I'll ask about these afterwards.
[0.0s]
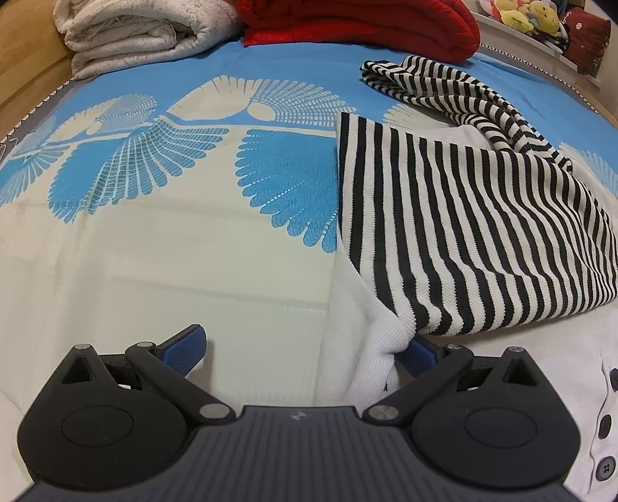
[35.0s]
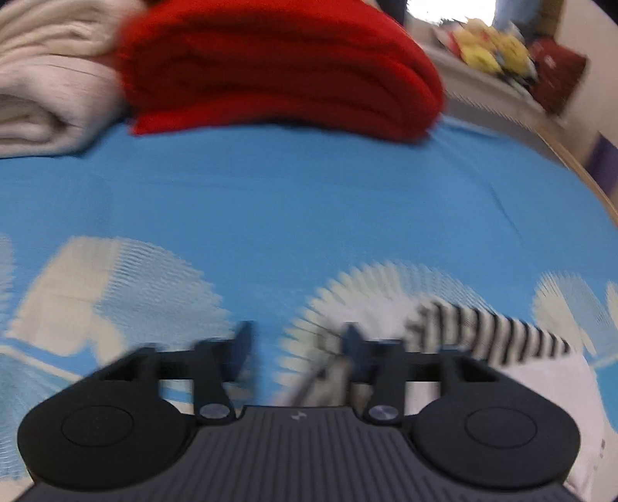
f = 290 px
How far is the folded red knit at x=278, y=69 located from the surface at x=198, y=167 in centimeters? It comes to 19.5 centimeters.
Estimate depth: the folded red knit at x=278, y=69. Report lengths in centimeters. Looks like 37.4 centimeters.
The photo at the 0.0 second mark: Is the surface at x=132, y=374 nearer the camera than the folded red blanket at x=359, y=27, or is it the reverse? It looks like the surface at x=132, y=374 is nearer.
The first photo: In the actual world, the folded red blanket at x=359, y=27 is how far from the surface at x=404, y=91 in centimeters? It's about 31.6 centimeters.
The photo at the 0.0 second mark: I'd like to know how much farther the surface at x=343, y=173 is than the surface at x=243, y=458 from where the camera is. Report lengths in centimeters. The surface at x=343, y=173 sits 16.7 centimeters further back.
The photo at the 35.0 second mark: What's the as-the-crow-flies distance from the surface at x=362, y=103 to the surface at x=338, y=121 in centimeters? About 5.5 centimeters apart.
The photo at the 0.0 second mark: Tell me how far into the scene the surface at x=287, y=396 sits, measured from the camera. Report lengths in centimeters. Somewhere near 14.6 centimeters.
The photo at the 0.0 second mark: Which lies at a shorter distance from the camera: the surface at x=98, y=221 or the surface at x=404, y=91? The surface at x=98, y=221.
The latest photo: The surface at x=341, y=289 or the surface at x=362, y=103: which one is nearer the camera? Pretty sure it's the surface at x=341, y=289.
